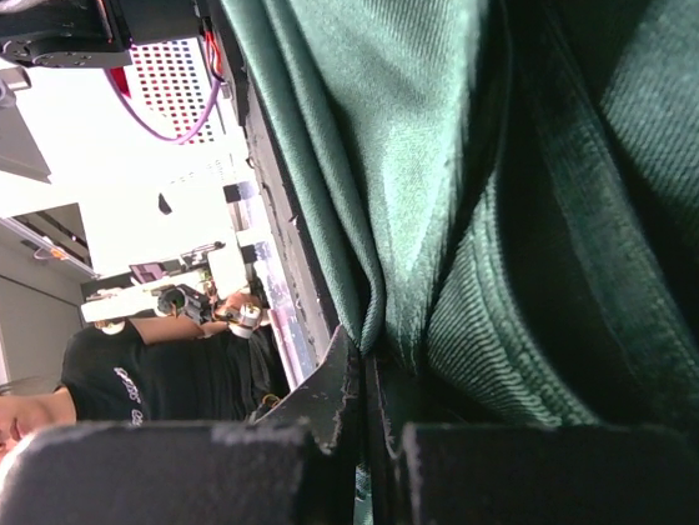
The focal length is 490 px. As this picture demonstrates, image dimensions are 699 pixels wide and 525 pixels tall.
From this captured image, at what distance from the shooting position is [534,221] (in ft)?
0.216

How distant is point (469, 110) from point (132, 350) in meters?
1.122

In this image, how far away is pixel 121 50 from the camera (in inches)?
13.95

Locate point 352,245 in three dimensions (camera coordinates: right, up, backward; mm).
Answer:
(1, 4, -117)

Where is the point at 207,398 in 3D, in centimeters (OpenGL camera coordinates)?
(-30.8, -29.5, -107.0)

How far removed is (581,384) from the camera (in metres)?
0.067

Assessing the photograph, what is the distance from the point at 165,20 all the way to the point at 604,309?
383mm

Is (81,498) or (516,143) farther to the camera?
(516,143)

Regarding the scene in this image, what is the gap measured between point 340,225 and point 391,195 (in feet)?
0.078

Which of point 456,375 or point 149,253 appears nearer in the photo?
point 456,375

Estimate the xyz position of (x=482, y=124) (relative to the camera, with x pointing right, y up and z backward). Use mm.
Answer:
(18, 19, -67)

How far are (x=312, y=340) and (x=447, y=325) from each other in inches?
10.44

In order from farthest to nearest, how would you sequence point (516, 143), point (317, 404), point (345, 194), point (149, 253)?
point (149, 253), point (345, 194), point (317, 404), point (516, 143)

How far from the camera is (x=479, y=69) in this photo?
64 mm

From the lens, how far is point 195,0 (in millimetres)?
352

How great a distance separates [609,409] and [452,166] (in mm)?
40

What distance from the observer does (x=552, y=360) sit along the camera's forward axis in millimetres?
68

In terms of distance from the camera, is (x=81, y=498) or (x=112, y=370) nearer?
(x=81, y=498)

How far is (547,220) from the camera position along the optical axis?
0.211 ft

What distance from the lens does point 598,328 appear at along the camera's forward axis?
0.062m

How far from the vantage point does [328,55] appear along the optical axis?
0.102m

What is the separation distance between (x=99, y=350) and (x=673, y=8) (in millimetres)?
1155

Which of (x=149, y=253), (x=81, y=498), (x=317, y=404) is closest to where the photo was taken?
(x=81, y=498)
